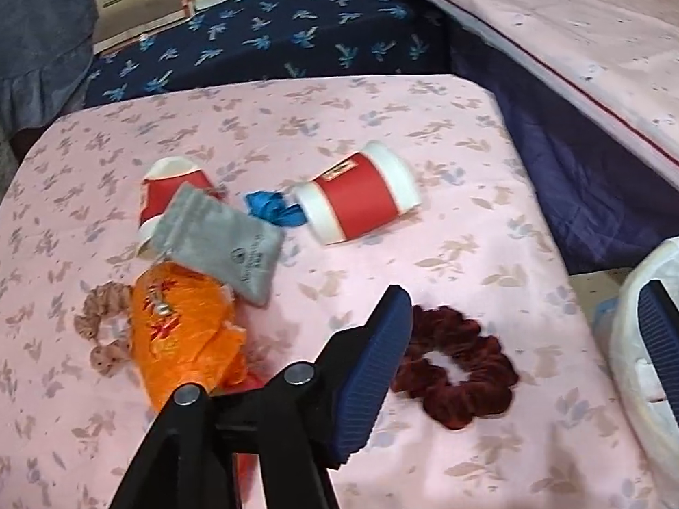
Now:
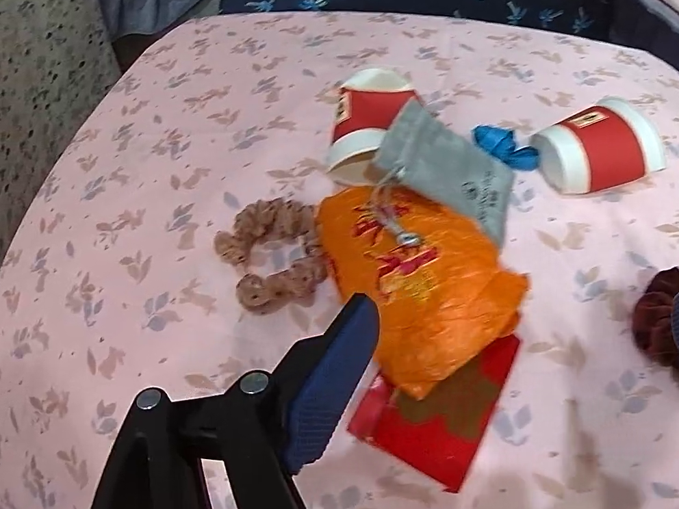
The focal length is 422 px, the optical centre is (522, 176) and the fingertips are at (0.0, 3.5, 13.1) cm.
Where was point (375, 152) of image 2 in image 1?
[152, 238]
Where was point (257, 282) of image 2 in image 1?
[99, 352]
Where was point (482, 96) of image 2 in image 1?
[269, 159]
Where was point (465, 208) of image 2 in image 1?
[226, 274]
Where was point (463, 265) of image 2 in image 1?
[192, 327]
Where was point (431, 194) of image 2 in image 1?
[196, 267]
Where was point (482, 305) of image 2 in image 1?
[202, 359]
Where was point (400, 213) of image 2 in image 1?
[168, 288]
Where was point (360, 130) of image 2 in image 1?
[153, 217]
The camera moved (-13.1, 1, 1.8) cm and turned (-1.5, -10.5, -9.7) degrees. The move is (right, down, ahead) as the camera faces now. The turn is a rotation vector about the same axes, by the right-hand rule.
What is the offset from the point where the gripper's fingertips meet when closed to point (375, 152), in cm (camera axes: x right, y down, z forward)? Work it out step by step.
Same point in image 1: (152, 238)
Lens distortion: too large to triangulate
Depth ≈ 24.8 cm
Right of the camera ≈ -9.0 cm
Down from the camera ≈ -1.5 cm
From the fingertips = (right, down, depth) - fingertips = (-9.0, -1.5, 24.8) - (0.0, 3.5, 13.1) = (-9.0, -5.0, 11.7) cm
Would the fingertips close on that exact spot? no
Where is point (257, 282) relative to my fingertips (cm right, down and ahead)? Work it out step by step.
Same point in image 1: (99, 352)
Lens distortion: too large to triangulate
Depth ≈ 19.6 cm
Right of the camera ≈ -14.8 cm
Down from the camera ≈ 5.9 cm
From the fingertips = (right, down, depth) - fingertips = (-14.8, 5.9, 19.6) - (0.0, 3.5, 13.1) = (-14.8, 2.4, 6.5) cm
Would the fingertips close on that exact spot? no
